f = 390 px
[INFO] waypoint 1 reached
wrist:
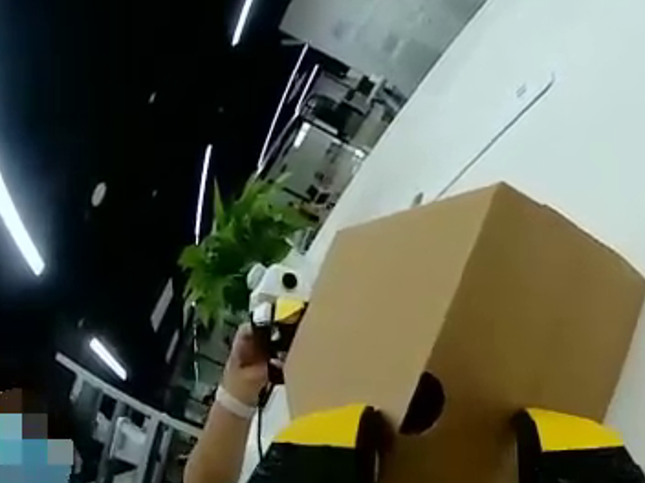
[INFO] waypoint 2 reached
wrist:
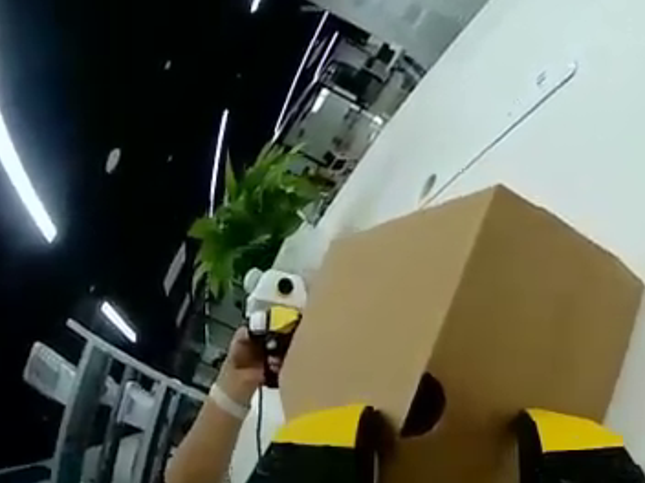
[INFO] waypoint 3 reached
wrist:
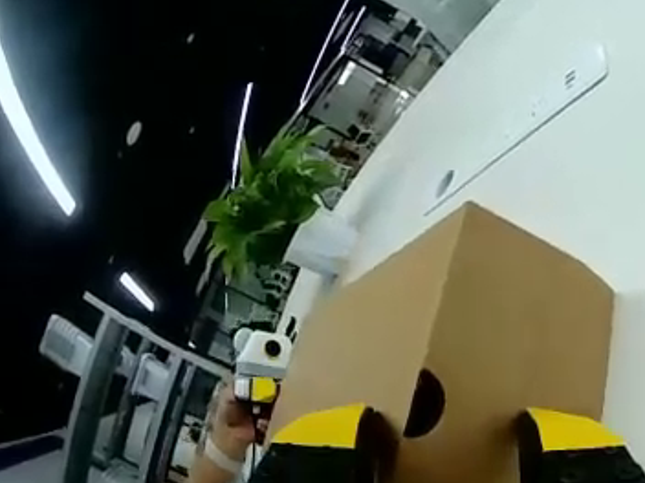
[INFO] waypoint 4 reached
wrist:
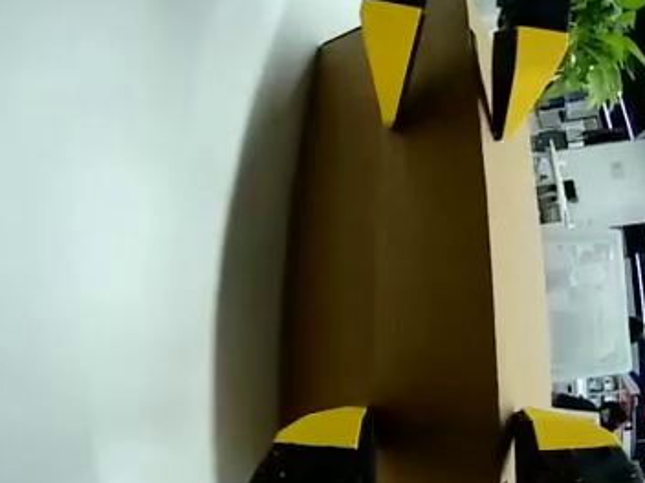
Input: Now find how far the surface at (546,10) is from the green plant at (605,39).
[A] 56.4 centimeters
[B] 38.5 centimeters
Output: A
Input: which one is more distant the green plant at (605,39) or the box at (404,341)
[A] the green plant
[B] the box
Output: A
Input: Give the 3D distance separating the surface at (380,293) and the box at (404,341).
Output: 1.9 centimeters
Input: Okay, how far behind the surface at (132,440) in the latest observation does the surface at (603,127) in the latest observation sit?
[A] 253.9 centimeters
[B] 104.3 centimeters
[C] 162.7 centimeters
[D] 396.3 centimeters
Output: D
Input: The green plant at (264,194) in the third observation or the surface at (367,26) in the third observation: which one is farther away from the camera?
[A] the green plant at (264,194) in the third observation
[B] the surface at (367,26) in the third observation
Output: B
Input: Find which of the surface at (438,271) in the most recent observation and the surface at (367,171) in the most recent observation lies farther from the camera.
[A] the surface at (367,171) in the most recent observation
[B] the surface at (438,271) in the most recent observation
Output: A
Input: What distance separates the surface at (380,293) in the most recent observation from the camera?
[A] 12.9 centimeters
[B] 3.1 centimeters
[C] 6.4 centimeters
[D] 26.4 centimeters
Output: A
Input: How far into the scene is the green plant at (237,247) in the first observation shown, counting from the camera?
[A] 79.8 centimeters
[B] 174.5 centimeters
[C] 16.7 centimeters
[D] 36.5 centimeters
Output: A
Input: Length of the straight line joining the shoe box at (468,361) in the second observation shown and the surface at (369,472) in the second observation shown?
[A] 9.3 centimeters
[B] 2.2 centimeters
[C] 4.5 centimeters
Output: C
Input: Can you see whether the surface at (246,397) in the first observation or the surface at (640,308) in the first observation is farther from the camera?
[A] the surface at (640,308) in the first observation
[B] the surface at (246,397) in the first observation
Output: B
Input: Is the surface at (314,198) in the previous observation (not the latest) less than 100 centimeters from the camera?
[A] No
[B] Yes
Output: B
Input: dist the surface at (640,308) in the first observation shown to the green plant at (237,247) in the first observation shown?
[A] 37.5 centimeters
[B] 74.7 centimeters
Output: B
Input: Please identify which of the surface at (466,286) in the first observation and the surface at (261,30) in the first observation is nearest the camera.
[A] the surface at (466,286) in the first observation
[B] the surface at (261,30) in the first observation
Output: A
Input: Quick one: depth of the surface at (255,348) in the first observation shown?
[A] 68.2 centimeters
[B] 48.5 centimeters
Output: B
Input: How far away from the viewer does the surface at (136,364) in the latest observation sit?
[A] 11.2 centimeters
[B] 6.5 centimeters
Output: A
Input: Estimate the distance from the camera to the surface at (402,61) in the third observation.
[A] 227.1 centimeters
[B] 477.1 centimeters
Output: B
